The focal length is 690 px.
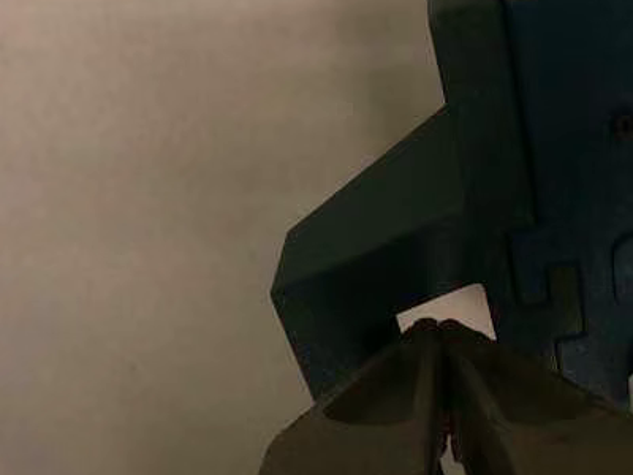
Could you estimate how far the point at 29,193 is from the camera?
0.223 m

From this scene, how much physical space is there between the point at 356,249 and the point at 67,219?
0.141 meters

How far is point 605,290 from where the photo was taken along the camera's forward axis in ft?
0.351

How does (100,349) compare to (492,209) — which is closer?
(492,209)

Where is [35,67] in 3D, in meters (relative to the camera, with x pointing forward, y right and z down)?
(0.200, -0.078, -0.048)

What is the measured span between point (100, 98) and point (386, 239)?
0.407 feet

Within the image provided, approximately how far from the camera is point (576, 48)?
84mm

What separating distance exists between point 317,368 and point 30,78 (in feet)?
0.426

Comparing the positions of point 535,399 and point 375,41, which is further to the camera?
point 375,41

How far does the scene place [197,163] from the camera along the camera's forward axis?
0.686ft

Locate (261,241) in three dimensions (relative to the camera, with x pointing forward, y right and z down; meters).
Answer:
(0.221, -0.017, 0.001)

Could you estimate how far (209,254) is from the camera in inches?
8.91

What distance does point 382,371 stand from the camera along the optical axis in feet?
0.344

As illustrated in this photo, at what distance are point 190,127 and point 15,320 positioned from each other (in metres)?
0.104

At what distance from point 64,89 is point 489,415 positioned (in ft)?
0.524

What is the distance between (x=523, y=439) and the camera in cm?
8.3

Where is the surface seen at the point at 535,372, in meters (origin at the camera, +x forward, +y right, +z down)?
(0.102, 0.034, 0.021)

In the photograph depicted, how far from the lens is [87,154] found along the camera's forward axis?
0.212m

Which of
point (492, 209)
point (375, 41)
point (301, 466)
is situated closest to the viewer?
point (301, 466)

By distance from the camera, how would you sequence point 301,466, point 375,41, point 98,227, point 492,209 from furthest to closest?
point 98,227 → point 375,41 → point 492,209 → point 301,466

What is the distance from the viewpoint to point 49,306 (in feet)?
0.810

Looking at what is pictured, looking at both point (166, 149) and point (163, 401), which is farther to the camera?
point (163, 401)

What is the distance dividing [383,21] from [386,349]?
9.9cm
